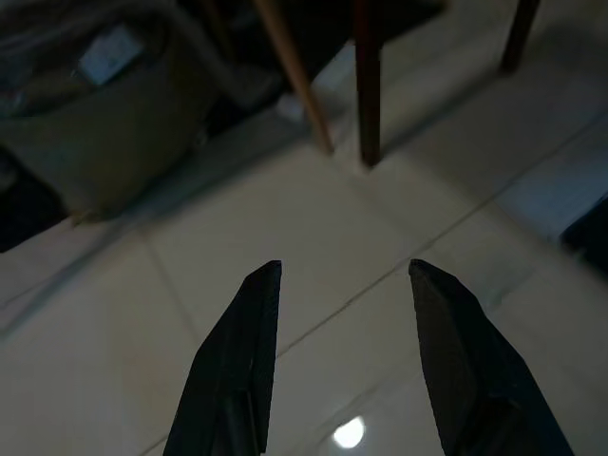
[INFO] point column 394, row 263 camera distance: 0.861 m
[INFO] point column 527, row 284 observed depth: 0.800 m
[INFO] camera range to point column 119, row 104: 0.870 m
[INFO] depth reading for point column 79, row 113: 0.852 m
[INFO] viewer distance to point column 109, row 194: 1.027 m
